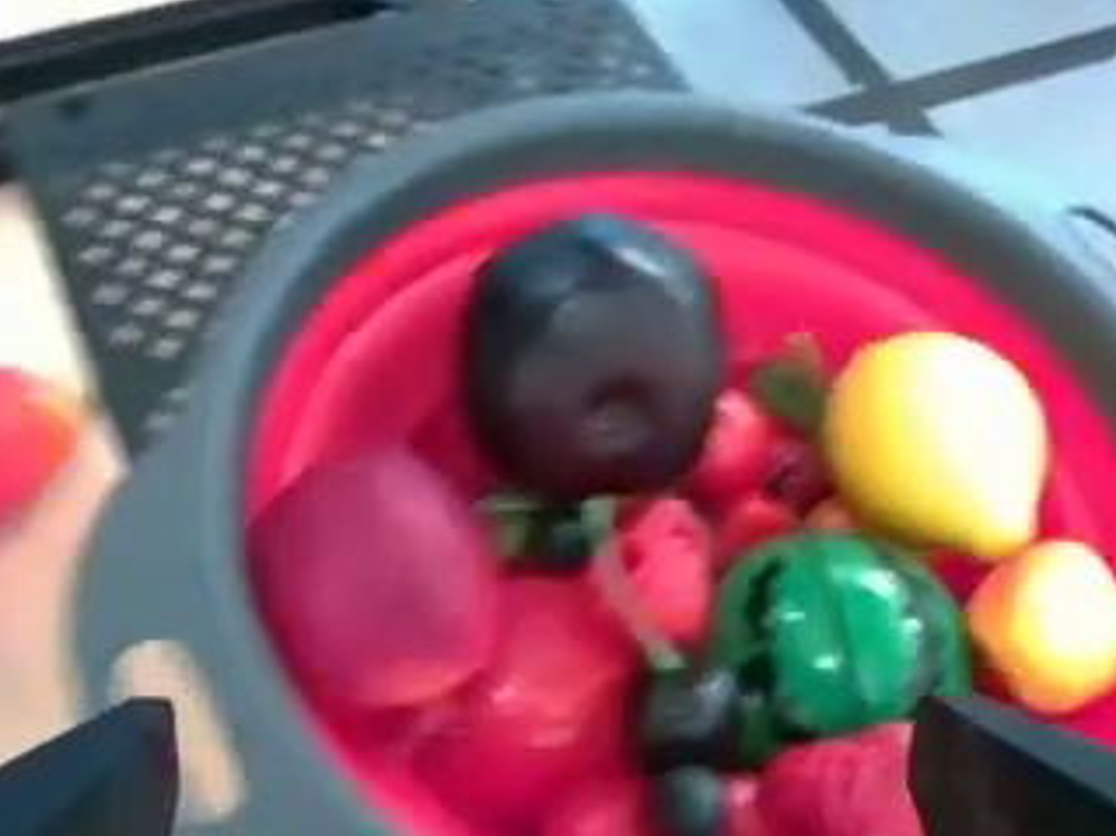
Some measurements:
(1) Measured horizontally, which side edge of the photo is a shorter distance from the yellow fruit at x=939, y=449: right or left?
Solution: right
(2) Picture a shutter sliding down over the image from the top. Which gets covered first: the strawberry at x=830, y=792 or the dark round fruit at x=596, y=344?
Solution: the dark round fruit
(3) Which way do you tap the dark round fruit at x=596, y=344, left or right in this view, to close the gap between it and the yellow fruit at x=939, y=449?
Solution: right
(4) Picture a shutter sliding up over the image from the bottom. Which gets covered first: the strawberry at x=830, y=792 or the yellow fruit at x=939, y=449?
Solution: the strawberry
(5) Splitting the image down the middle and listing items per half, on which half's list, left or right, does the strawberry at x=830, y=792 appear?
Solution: right
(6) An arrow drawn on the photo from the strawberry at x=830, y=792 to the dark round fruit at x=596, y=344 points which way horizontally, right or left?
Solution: left
